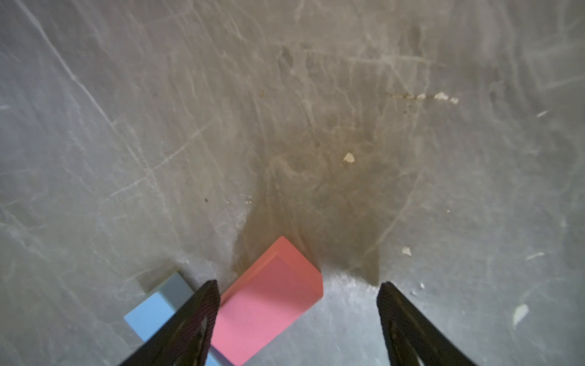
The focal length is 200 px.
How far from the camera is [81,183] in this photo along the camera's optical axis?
111 millimetres

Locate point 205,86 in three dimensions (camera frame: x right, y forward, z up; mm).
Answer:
(-40, 93, 39)

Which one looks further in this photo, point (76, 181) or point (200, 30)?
point (76, 181)

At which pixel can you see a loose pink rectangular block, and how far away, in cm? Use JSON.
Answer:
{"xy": [266, 304], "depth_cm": 9.5}

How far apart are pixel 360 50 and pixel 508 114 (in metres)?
0.06

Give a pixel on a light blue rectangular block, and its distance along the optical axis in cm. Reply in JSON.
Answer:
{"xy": [151, 313], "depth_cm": 10.3}

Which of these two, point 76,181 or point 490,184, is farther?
point 76,181

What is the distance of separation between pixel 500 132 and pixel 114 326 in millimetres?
229

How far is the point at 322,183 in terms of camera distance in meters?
0.10

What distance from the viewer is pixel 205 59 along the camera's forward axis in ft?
0.30

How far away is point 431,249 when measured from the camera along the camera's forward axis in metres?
0.10

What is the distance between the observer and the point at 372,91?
0.282 ft

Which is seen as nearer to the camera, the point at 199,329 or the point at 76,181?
the point at 199,329

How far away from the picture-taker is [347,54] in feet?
0.28

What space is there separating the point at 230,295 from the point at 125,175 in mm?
79

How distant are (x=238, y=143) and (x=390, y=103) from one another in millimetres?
69

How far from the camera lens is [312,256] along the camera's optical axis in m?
0.10

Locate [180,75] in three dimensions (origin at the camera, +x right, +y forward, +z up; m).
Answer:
(-0.052, 0.093, 0.044)

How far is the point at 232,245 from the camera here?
10.8 centimetres
